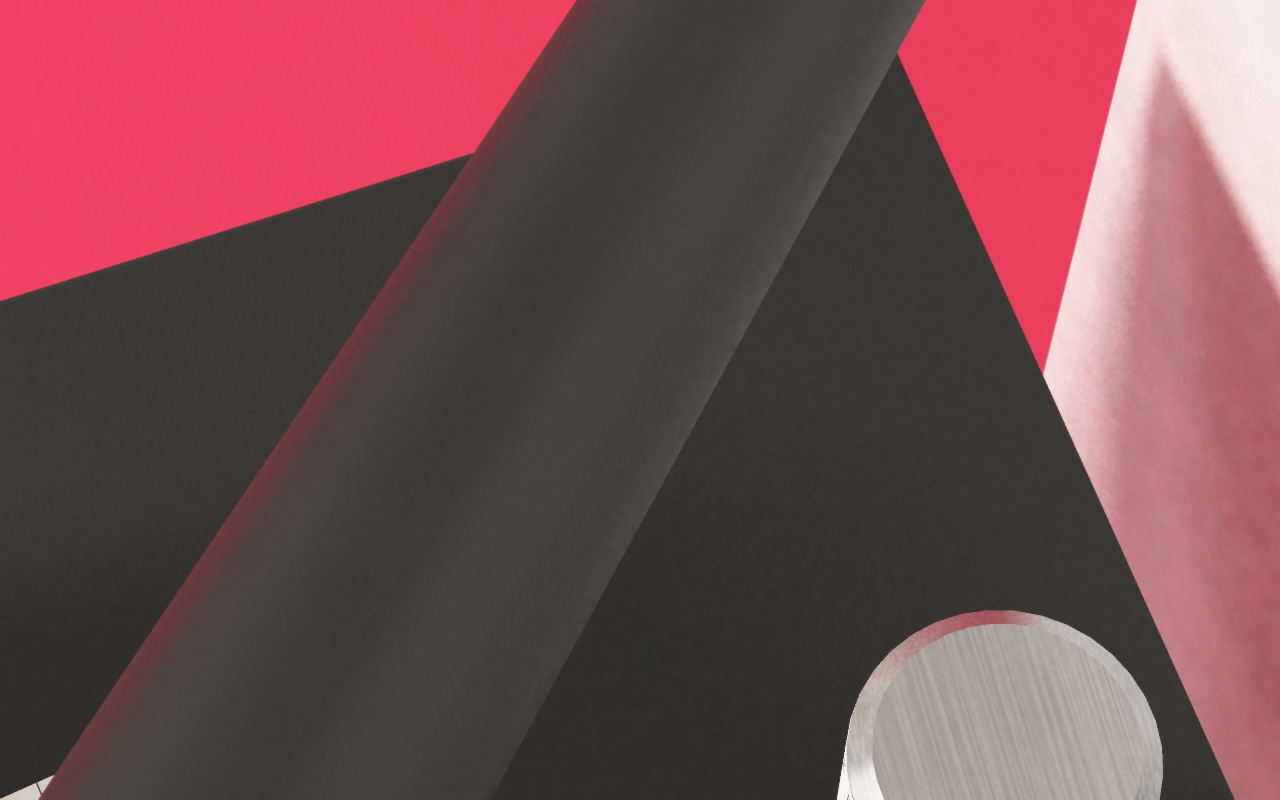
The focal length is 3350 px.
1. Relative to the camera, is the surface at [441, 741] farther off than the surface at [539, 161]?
No
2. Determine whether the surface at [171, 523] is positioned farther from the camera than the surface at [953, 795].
Yes
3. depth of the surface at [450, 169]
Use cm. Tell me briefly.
The distance between the lens and the surface at [450, 169] is 75.6 centimetres.
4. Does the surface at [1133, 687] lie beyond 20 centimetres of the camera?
Yes
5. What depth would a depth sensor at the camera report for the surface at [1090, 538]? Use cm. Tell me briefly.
In this image, the depth of the surface at [1090, 538] is roughly 71.8 centimetres.
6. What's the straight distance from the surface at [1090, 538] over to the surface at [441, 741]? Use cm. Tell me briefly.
The distance from the surface at [1090, 538] to the surface at [441, 741] is 35.6 centimetres.
